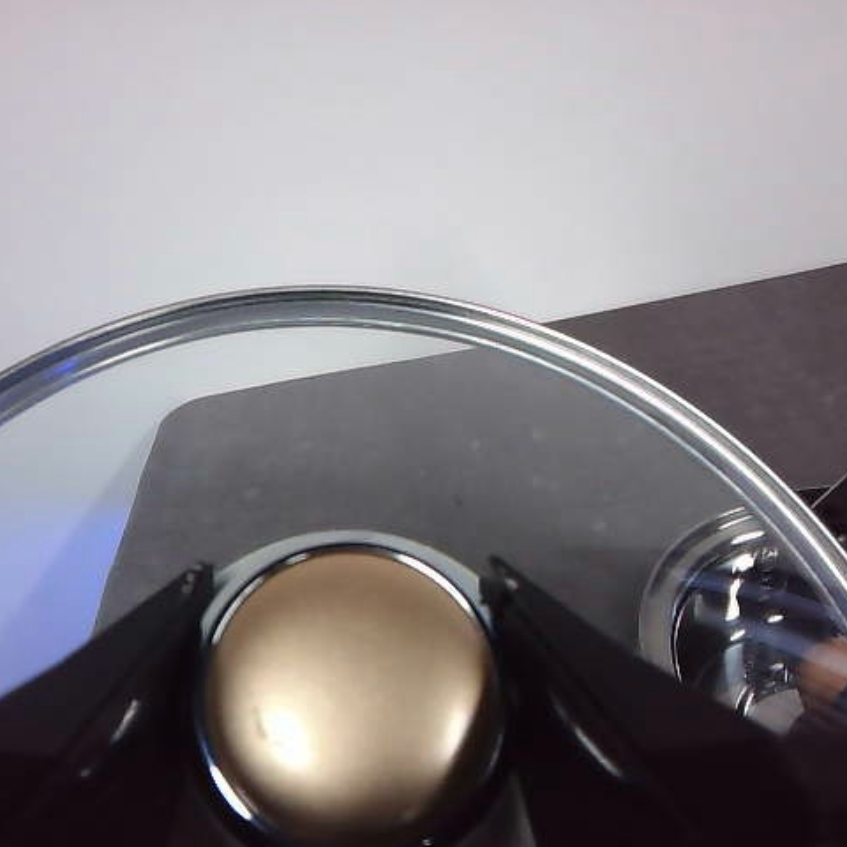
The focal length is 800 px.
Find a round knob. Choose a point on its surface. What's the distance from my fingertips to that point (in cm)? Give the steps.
Where the fingertips would meet: at (348, 586), depth ~ 13.3 cm
Round knob: at (353, 701), depth ~ 10.0 cm
Ahead = object depth - fingertip depth = 10.0 - 13.3 = -3.3 cm
Right of the fingertips ~ 0.1 cm
Down from the fingertips ~ 0.8 cm
Total distance = sqrt(ahead**2 + right**2 + down**2) = sqrt((-3.3)**2 + 0.1**2 + 0.8**2) = 3.4 cm
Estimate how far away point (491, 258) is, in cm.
91.0
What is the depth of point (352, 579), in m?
0.109
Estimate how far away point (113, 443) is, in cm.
77.0
